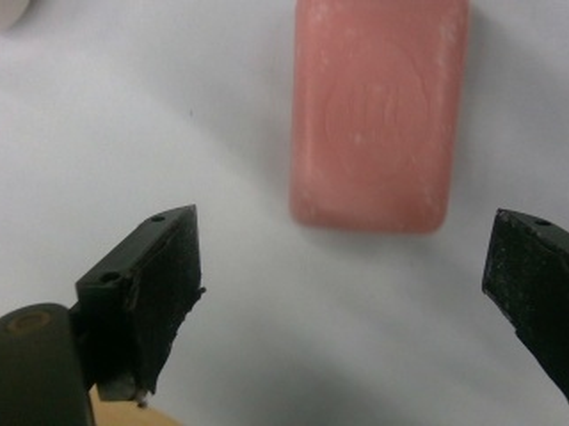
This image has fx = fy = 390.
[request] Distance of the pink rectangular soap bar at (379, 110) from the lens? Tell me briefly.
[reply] 0.119 meters or so.
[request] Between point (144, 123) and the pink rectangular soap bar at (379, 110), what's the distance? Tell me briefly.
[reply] Around 0.093 meters, point to point.
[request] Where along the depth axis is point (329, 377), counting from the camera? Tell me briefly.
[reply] Roughly 0.174 meters from the viewpoint.
